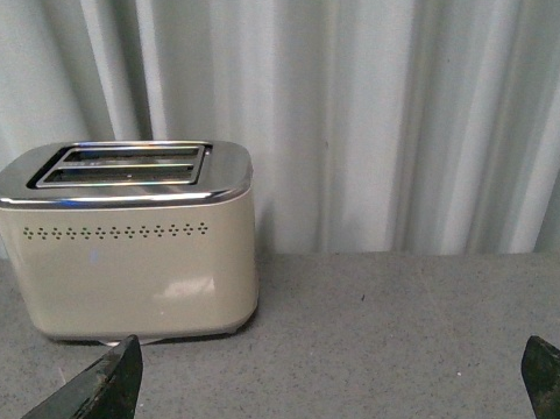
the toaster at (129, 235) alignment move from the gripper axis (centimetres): left 15.3 / down 13.8
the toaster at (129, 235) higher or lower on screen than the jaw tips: higher
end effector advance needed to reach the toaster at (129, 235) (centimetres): 30.0
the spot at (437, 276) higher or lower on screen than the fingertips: higher
